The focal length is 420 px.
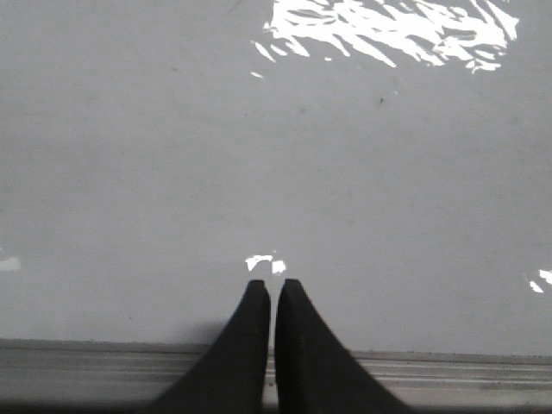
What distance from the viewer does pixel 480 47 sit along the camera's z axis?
0.171 m

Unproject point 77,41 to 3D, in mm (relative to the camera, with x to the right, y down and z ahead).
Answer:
(-71, -52, 152)

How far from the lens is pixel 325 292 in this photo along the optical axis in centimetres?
15.7

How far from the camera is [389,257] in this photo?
6.33 inches

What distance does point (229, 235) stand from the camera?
0.154m

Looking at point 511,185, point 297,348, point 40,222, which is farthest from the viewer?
point 511,185

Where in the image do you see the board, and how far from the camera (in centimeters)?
(260, 155), 15.8 centimeters

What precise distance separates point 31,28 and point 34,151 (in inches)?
1.70

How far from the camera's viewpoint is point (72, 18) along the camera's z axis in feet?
0.499

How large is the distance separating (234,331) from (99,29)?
0.122 meters

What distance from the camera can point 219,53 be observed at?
0.158m

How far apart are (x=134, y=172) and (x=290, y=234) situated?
0.198 ft

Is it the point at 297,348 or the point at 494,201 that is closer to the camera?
the point at 297,348

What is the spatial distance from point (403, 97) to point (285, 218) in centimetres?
6.6

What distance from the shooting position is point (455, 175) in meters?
0.166

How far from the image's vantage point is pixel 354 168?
0.161 m

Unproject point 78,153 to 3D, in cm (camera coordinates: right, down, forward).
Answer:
(-7.0, -1.3, 15.0)

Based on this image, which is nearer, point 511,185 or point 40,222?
point 40,222
